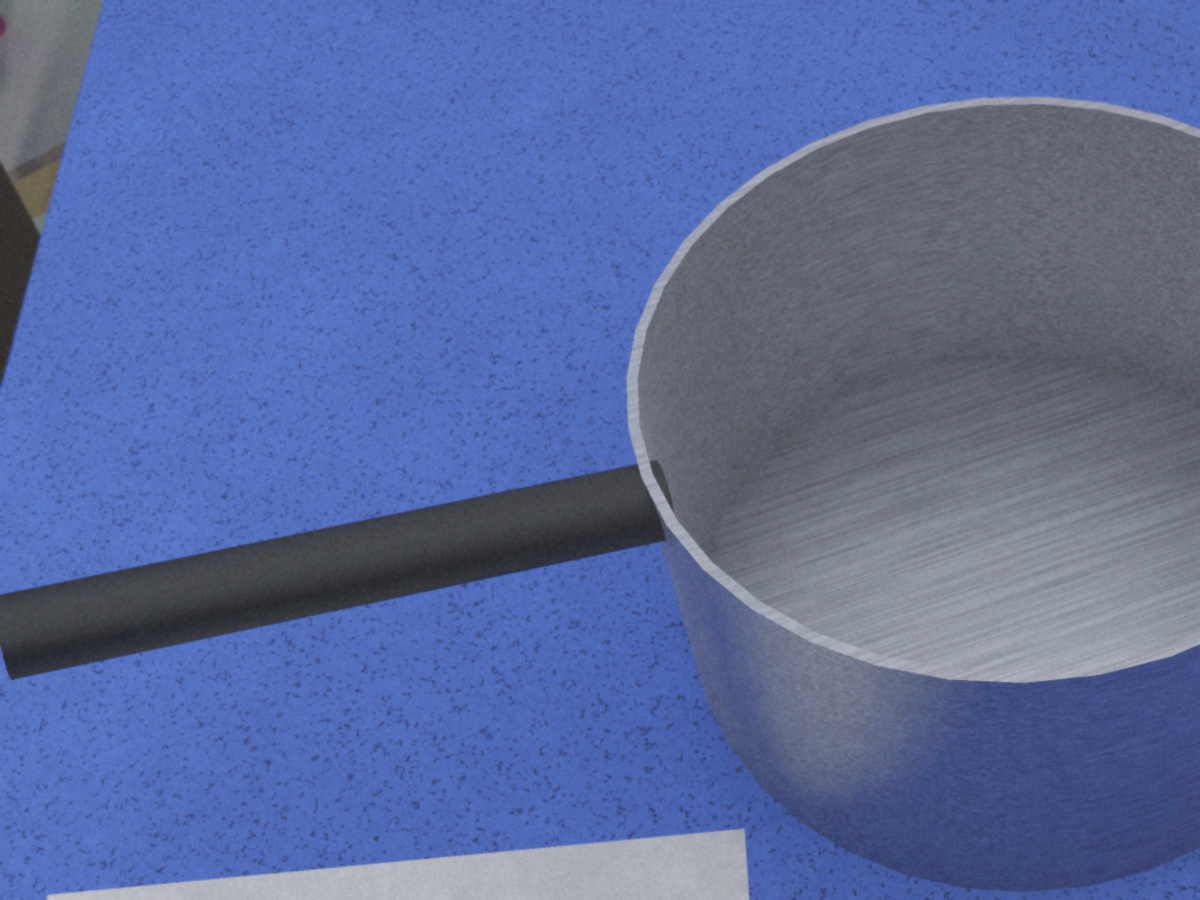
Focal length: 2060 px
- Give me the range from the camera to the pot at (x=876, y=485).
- 26.0 inches
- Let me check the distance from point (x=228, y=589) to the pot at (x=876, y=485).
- 9.2 inches
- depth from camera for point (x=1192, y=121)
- 29.3 inches
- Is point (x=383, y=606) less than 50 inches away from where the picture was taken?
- yes
